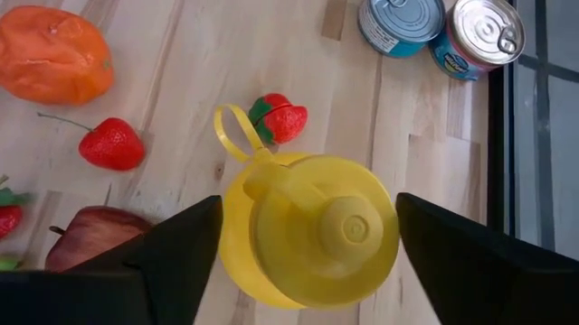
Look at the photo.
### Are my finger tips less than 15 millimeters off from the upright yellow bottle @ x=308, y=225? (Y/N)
N

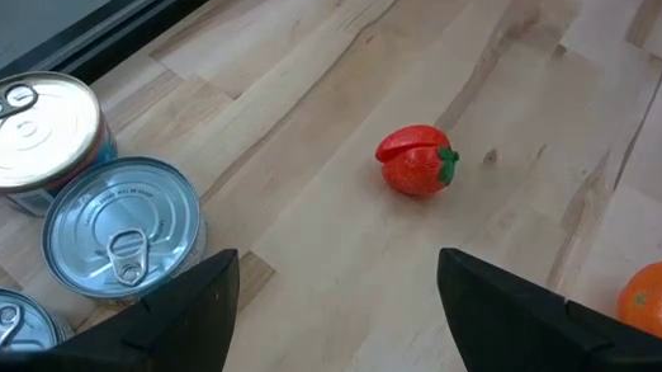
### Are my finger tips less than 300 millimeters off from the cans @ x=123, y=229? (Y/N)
Y

